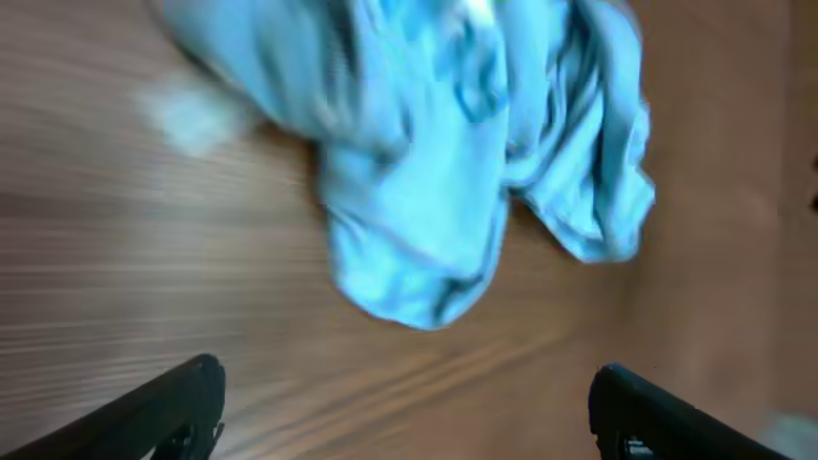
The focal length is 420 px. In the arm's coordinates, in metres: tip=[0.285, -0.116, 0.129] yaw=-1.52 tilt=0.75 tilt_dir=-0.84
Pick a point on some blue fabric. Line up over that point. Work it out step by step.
Blue fabric: pixel (469, 110)
Spot straight below the gripper: (245, 294)
Error right in the image ~ 0.118 m
Error up in the image ~ 0.103 m
Image right, in the arm's axes = (cos(yaw), sin(yaw)) = (cos(-1.52), sin(-1.52)) = (0.051, -0.999)
Image up, in the arm's axes = (-sin(yaw), cos(yaw)) = (0.999, 0.051)
Move = error right * image right + error up * image up = 0.118 * (0.051, -0.999) + 0.103 * (0.999, 0.051) = (0.109, -0.113) m
New position = tip + move = (0.285, -0.116) + (0.109, -0.113) = (0.394, -0.229) m
Length of the move = sqrt(0.109**2 + (-0.113)**2) = 0.157 m
Already lined up (within 0.02 m)? 0.157 >= 0.02, so no
